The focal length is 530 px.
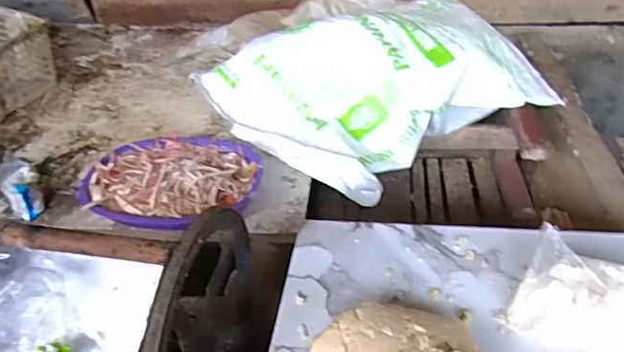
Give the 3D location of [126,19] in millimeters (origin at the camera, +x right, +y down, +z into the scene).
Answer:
(-529, -453, 1571)

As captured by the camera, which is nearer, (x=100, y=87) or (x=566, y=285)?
(x=566, y=285)

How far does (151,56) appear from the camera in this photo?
144.4 cm

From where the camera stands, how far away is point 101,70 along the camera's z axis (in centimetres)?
140.1

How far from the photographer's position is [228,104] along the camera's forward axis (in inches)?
42.16

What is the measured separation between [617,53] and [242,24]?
109.8cm

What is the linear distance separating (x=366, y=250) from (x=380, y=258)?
0.021 m

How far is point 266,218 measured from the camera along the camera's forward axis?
97.9 centimetres

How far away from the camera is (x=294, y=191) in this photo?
1021 millimetres

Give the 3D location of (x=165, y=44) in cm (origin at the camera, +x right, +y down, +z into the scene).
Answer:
(-39.2, -35.8, 146.9)

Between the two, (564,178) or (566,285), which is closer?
(566,285)

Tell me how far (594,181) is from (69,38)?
4.495 ft

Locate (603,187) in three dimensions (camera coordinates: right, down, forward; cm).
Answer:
(56.2, 2.3, 97.8)

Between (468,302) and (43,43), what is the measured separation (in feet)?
3.740

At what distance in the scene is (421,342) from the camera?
48.8 cm

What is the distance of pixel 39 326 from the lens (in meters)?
0.542

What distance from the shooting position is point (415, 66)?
3.352 ft

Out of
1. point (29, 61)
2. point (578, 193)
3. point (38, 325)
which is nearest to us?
point (38, 325)

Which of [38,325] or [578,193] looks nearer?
[38,325]

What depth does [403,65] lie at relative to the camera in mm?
1018

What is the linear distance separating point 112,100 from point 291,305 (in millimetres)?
879

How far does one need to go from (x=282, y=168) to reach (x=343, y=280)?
50.3 cm

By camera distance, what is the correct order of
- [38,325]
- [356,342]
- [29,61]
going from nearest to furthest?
1. [356,342]
2. [38,325]
3. [29,61]
